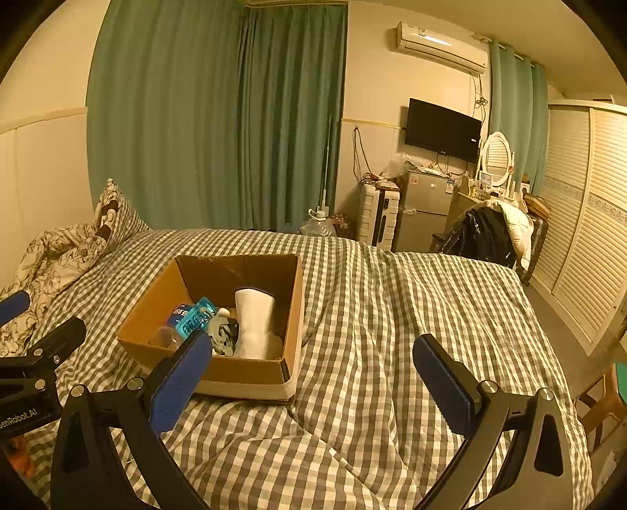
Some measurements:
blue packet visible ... Y
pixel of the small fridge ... (425,208)
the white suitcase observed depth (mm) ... 1741
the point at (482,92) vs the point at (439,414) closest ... point at (439,414)
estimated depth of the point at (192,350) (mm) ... 87
